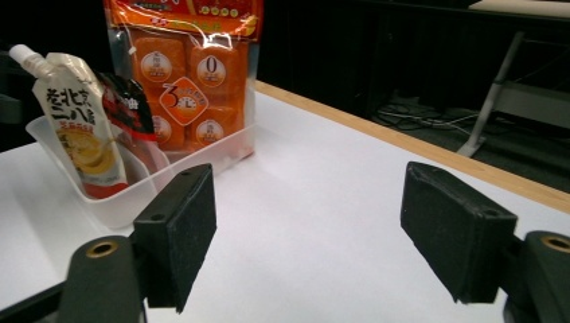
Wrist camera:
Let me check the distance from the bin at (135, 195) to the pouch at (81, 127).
8.2 cm
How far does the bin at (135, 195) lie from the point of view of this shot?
29.9 cm
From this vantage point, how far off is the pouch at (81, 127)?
27.4 cm
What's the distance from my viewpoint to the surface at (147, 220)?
6.6 cm
